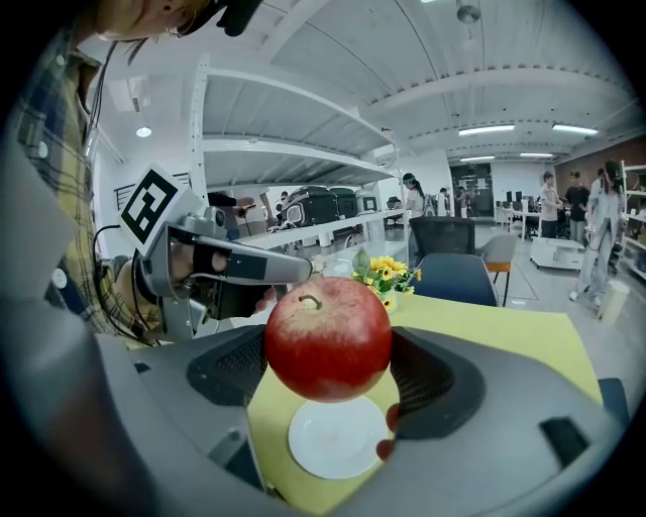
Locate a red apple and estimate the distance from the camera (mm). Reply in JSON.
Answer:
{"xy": [328, 338], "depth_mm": 65}

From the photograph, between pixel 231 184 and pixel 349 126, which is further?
pixel 349 126

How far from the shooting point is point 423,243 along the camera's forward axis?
1066 mm

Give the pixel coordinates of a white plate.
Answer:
[330, 440]

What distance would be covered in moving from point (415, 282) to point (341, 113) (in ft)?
4.208

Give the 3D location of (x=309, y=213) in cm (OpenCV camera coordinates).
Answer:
(-10.5, -23.3, 86.7)

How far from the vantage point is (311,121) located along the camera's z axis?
3.290 ft

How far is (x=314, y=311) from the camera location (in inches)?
2.92

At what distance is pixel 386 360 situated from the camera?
0.072 meters

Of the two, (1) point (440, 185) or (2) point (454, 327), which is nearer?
(2) point (454, 327)

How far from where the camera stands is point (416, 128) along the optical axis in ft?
9.010

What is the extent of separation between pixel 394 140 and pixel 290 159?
4.997 ft

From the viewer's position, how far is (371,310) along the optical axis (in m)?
0.076

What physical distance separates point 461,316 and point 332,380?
0.476 metres

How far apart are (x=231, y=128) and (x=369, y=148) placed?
161.8 cm

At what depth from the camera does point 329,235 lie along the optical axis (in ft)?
13.394

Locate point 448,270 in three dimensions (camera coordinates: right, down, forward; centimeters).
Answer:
(56.9, 7.8, 60.4)

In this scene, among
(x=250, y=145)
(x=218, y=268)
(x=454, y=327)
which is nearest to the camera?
(x=218, y=268)

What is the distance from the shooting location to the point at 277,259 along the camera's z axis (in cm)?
13.3
